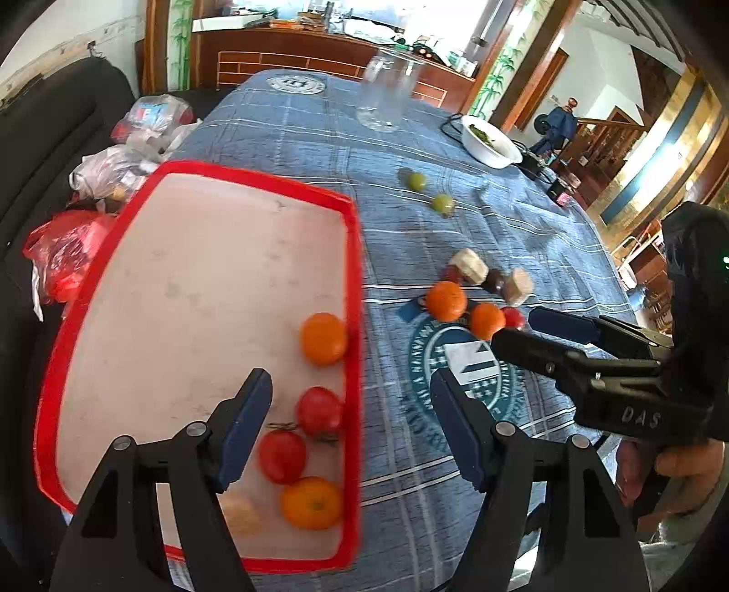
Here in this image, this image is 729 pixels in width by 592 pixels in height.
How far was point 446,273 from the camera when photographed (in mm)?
259

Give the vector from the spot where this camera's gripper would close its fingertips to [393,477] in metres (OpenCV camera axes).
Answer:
(0.030, 0.089, 0.035)

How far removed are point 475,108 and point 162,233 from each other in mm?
1496

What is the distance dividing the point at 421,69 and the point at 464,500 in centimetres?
55.5

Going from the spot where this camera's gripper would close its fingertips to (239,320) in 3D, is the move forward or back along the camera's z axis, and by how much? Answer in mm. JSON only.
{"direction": "forward", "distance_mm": 57}

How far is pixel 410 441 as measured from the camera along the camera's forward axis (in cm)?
18.1

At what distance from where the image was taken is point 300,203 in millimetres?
260

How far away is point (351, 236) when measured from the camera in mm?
243

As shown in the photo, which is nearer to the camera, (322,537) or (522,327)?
(322,537)

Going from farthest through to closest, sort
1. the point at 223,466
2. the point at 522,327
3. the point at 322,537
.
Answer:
the point at 522,327 > the point at 322,537 > the point at 223,466

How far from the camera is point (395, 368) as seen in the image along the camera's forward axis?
0.210 m

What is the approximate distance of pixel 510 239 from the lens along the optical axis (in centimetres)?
33.7

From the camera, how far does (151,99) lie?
54.1 cm

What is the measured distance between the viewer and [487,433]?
0.070 metres

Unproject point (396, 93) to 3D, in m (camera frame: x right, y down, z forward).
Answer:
(0.075, -0.332, 0.360)

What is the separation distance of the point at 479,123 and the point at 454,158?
0.515 ft

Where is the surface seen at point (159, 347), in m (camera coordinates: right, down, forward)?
(-0.128, 0.033, 0.155)

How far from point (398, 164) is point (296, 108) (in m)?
0.222

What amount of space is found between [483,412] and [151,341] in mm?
194

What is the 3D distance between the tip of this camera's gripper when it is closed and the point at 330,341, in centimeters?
4.6

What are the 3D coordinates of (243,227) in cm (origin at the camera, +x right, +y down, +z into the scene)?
(-9.4, -6.2, 23.0)

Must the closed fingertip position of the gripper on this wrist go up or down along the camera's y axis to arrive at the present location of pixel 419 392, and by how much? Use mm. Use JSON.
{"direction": "down", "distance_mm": 38}

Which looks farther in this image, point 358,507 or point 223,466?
point 358,507

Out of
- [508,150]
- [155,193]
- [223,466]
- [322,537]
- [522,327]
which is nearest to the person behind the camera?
[223,466]

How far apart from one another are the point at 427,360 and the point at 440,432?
0.198 feet

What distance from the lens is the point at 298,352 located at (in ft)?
0.625

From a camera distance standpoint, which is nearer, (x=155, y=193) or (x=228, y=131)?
(x=155, y=193)
